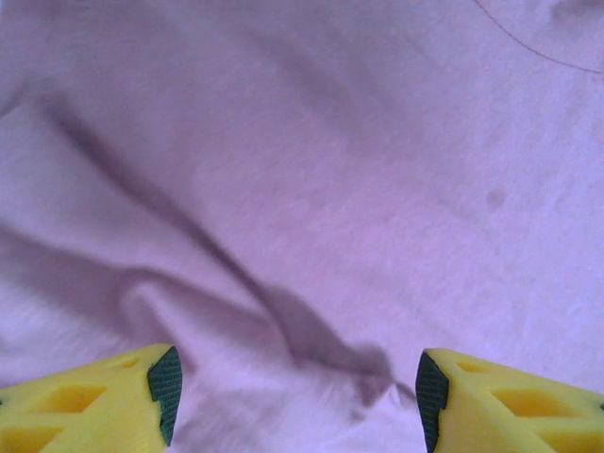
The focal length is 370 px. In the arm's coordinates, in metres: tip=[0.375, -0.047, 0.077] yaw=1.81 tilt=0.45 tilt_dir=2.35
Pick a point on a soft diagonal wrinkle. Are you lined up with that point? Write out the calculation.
Soft diagonal wrinkle: pixel (235, 274)
Spot straight below the gripper: (239, 280)
Gap right in the picture ≈ -0.001 m
Gap up in the picture ≈ 0.003 m
Picture right, in the arm's axes = (cos(yaw), sin(yaw)) = (cos(1.81), sin(1.81)) = (-0.237, 0.972)
Picture up, in the arm's axes = (-sin(yaw), cos(yaw)) = (-0.972, -0.237)
Move = gap right × picture right + gap up × picture up = -0.001 × (-0.237, 0.972) + 0.003 × (-0.972, -0.237) = (-0.003, -0.002) m
Goal = tip + move = (0.375, -0.047) + (-0.003, -0.002) = (0.372, -0.049) m
Length of the move = √((-0.003)² + (-0.002)²) = 0.004 m
Lined up (within 0.02 m)? 0.004 < 0.02, so yes
